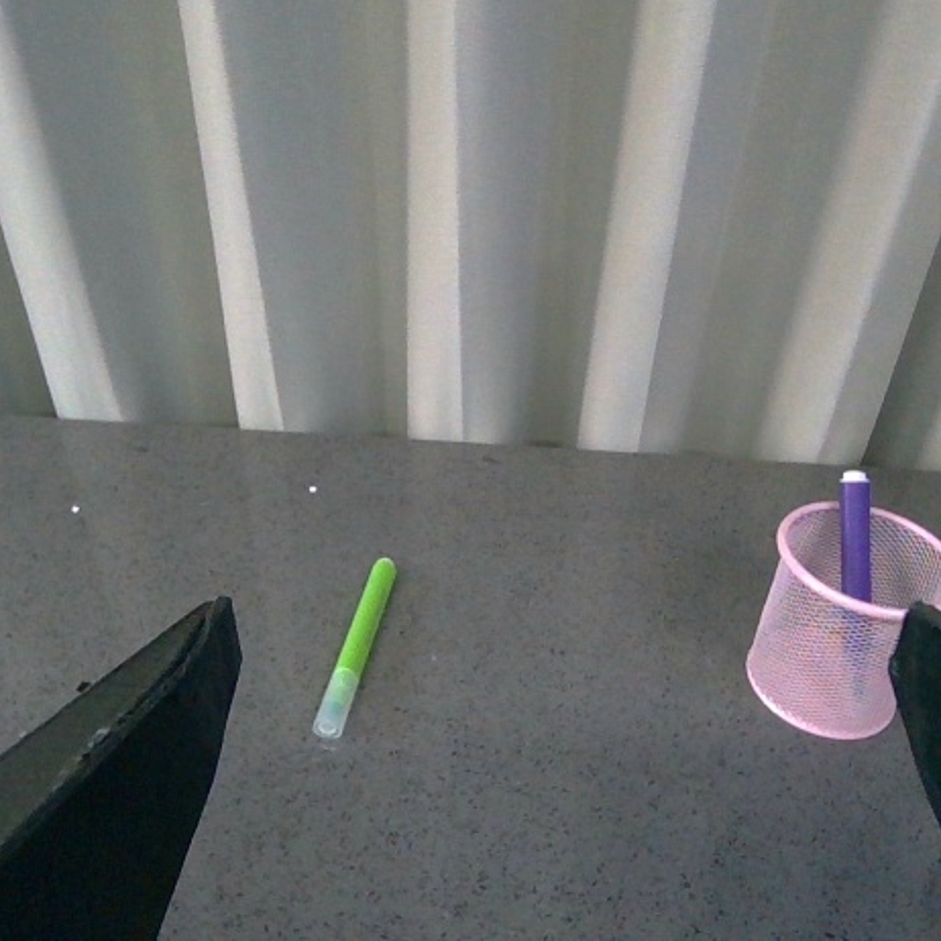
forward distance from fingertips along the gripper's pointing direction to the pink cup - 22.2 cm
lateral correction for the pink cup - Right
the green marker depth value - 46.5 cm
